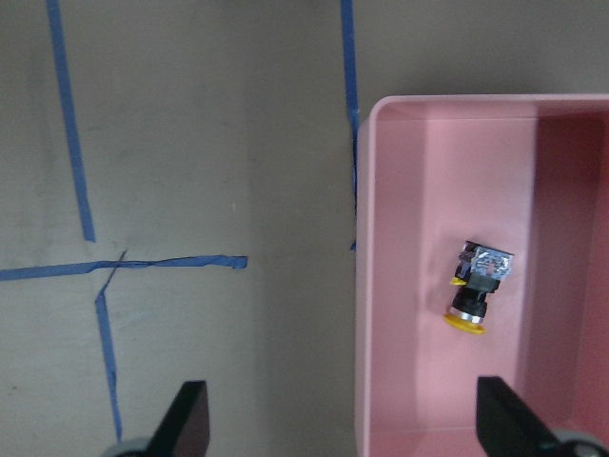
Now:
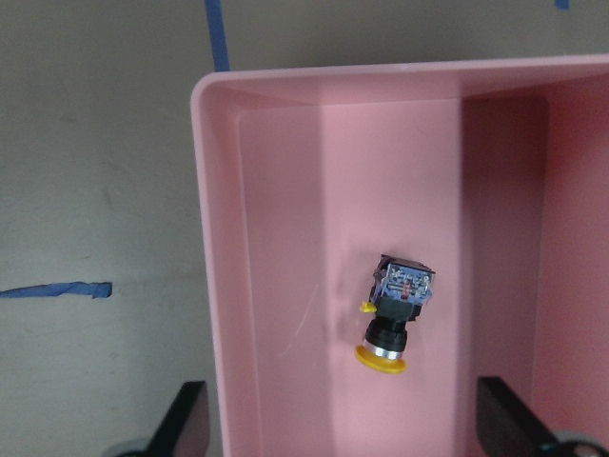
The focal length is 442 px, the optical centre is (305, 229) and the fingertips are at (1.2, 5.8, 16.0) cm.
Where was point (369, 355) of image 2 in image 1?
[457, 319]
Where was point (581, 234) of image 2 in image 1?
out of view
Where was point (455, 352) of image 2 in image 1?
[520, 322]
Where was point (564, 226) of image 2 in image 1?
out of view
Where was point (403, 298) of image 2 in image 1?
[488, 274]
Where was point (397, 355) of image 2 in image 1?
[479, 320]
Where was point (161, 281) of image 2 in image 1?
[286, 256]
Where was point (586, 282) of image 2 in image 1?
out of view
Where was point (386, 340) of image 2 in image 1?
[472, 307]
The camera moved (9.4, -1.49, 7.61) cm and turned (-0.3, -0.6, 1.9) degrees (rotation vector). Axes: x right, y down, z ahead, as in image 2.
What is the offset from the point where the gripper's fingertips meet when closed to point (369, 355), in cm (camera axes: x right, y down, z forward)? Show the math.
In image 1: (457, 319)
Lens distortion: small
Corrected for the turn = (457, 319) rotated by (0.3, 0.6, -1.9) degrees = (465, 312)
Parallax in x = 465 - 369 = 96 px
Pixels from centre = 465 - 305 = 160 px
Depth = (focal length * move right - pixels from centre * move ahead) / parallax = (442 * 9.4 - 160 * 7.61) / 96 = (4154.8 - 1217.6) / 96 = 2937.2 / 96 = 30.6 cm
Right of the camera = (x - centre x) * depth / focal length = (369 - 305) * 30.6 / 442 = 4.4 cm
Down from the camera = (y - centre y) * depth / focal length = (355 - 229) * 30.6 / 442 = 8.7 cm
Offset = (right, down, depth) - fingertips = (4.4, 8.7, 30.6) - (1.2, 5.8, 16.0) = (3.2, 2.9, 14.6) cm
Would the fingertips close on that exact spot? no
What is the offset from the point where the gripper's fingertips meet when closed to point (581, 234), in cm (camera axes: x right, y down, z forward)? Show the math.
In image 1: out of view, so can't triangulate
Estimated depth ~ 28.2 cm
Right of the camera = (x - centre x) * depth / focal length = (581 - 305) * 28.2 / 442 = 17.6 cm
Down from the camera = (y - centre y) * depth / focal length = (234 - 229) * 28.2 / 442 = 0.3 cm
Offset = (right, down, depth) - fingertips = (17.6, 0.3, 28.2) - (1.2, 5.8, 16.0) = (16.4, -5.5, 12.2) cm
Would the fingertips close on that exact spot? no
